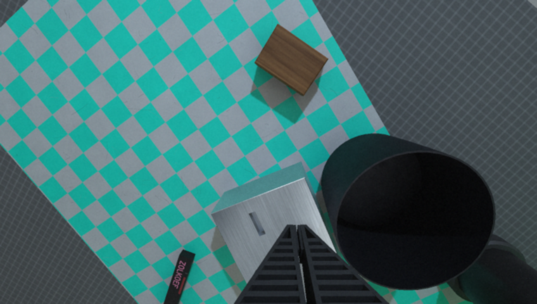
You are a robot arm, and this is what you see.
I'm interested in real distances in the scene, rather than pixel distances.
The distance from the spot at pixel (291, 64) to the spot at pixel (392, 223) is 0.229 m.
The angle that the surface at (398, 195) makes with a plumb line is 90 degrees.
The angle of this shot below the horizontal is 76 degrees.
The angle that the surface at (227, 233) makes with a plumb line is 90 degrees.
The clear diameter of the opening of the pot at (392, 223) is 0.124 m.
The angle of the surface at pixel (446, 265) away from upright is 0 degrees.
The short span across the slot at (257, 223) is 0.007 m.
